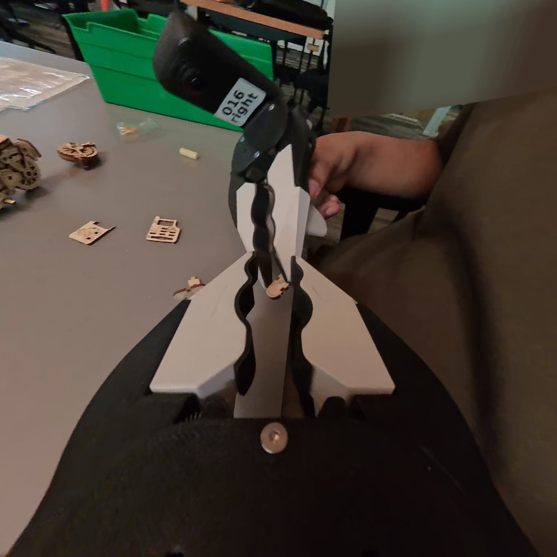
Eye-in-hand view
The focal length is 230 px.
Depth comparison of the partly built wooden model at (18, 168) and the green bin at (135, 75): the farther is the green bin.
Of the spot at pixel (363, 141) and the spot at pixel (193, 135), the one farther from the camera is the spot at pixel (193, 135).
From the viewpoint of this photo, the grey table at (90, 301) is 19 cm away.
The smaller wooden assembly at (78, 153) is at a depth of 28 cm.
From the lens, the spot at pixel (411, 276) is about 19 cm away.
